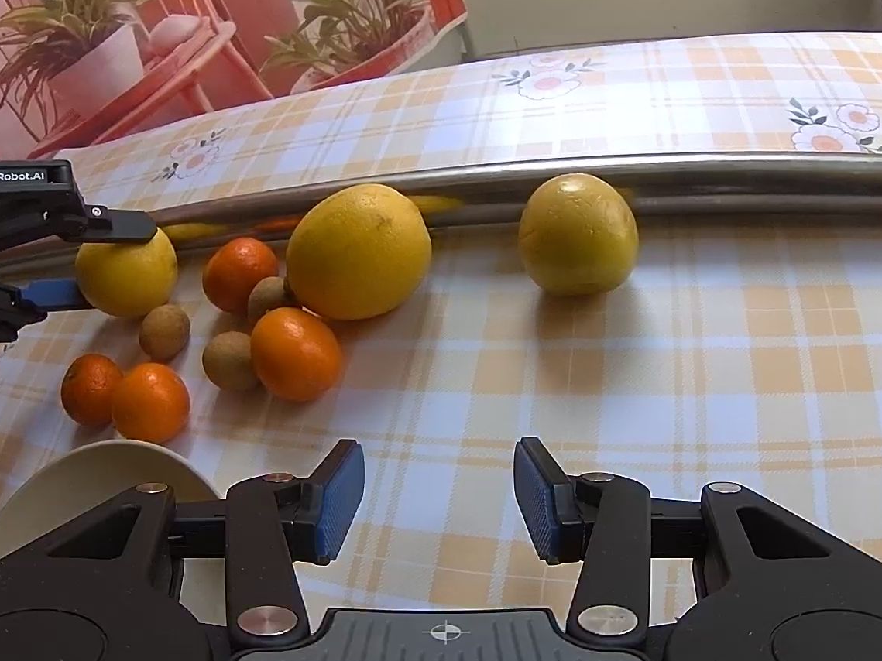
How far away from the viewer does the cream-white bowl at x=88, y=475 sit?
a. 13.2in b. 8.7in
b.
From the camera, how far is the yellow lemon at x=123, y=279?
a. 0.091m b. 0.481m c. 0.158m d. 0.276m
d.
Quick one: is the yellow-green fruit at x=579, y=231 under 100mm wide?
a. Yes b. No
a.
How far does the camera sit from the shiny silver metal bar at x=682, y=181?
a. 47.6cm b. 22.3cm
b.
